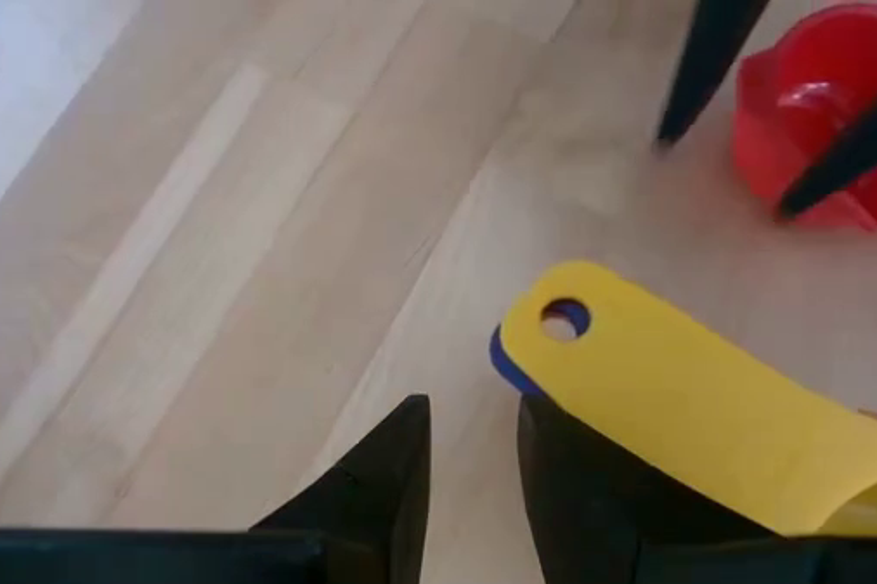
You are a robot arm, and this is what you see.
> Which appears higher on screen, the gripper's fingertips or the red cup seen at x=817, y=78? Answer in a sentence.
In the shot, the red cup seen at x=817, y=78 appears higher than the gripper's fingertips.
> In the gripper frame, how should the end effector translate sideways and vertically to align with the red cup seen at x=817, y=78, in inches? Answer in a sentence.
The sideways and vertical offset from the gripper's axis to the red cup seen at x=817, y=78 is 4.3 in right and 2.6 in up.
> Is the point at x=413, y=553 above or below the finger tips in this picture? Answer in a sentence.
The point at x=413, y=553 appears below the finger tips in the picture.
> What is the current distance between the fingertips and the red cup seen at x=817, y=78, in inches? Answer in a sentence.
The separation between the fingertips and the red cup seen at x=817, y=78 measures 6.1 in.
